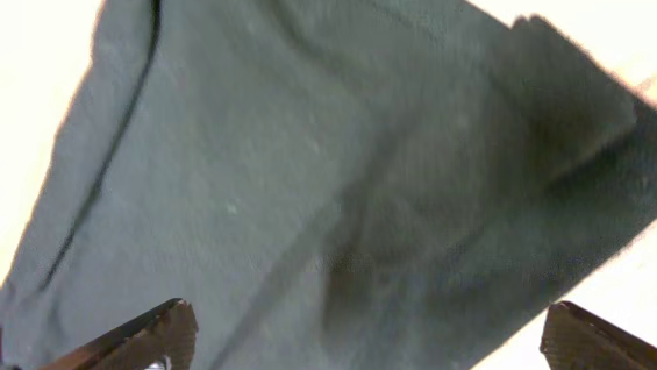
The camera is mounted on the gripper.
The gap between the jaw tips and the black fabric at [357, 165] is about 8.6 cm.
